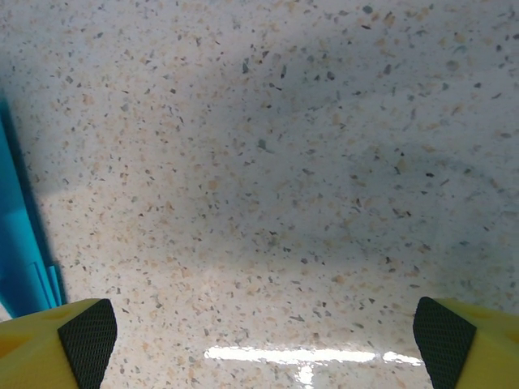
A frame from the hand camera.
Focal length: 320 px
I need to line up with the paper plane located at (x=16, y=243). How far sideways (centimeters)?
left 13.4
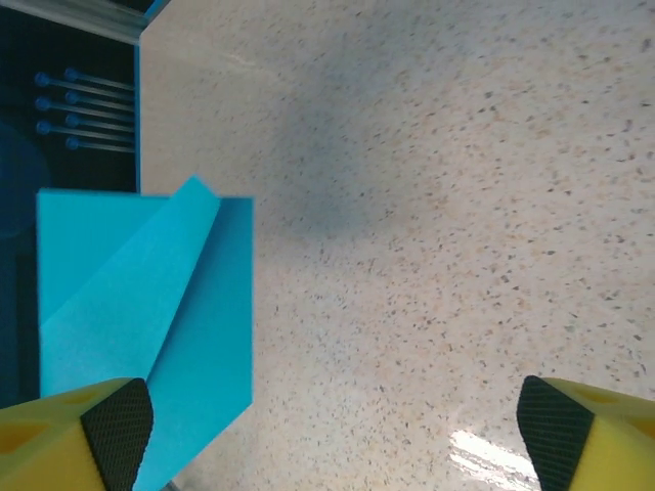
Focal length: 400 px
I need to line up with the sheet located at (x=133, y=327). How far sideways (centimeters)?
left 8.6
